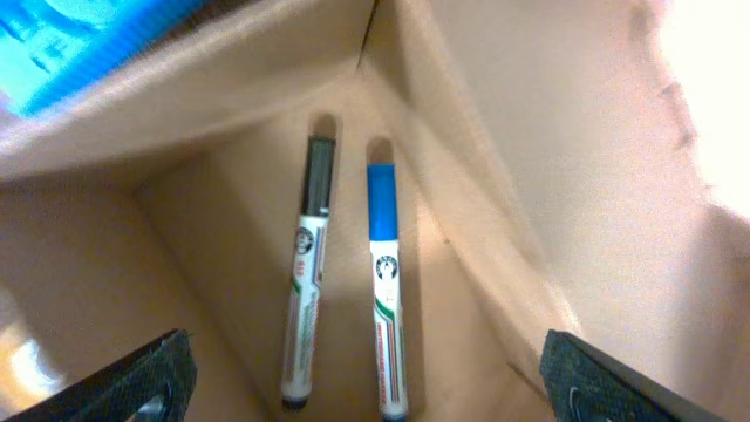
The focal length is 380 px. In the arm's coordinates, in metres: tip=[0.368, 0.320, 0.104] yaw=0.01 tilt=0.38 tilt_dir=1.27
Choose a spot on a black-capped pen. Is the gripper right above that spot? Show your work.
Black-capped pen: pixel (307, 276)
Spot straight below the gripper: (347, 261)
Offset right in the image ≈ -0.021 m
Offset up in the image ≈ -0.005 m
Image right, in the arm's axes = (cos(yaw), sin(yaw)) = (cos(0.01), sin(0.01)) = (1.000, 0.010)
Image up, in the arm's axes = (-sin(yaw), cos(yaw)) = (-0.010, 1.000)
Move = offset right · image right + offset up · image up = -0.021 · (1.000, 0.010) + (-0.005) · (-0.010, 1.000) = (-0.021, -0.005) m
New position = tip + move = (0.368, 0.320) + (-0.021, -0.005) = (0.347, 0.315) m
Distance to move = √((-0.021)² + (-0.005)²) = 0.022 m
Lined up (within 0.02 m)? 0.022 ≥ 0.02, so no
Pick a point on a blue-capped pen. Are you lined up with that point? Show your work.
Blue-capped pen: pixel (387, 294)
Spot straight below the gripper: (347, 261)
Offset right in the image ≈ 0.019 m
Offset up in the image ≈ -0.015 m
Image right, in the arm's axes = (cos(yaw), sin(yaw)) = (cos(0.01), sin(0.01)) = (1.000, 0.010)
Image up, in the arm's axes = (-sin(yaw), cos(yaw)) = (-0.010, 1.000)
Move = offset right · image right + offset up · image up = 0.019 · (1.000, 0.010) + (-0.015) · (-0.010, 1.000) = (0.019, -0.015) m
New position = tip + move = (0.368, 0.320) + (0.019, -0.015) = (0.387, 0.305) m
Distance to move = √(0.019² + (-0.015)²) = 0.024 m
Lined up (within 0.02 m)? 0.024 ≥ 0.02, so no
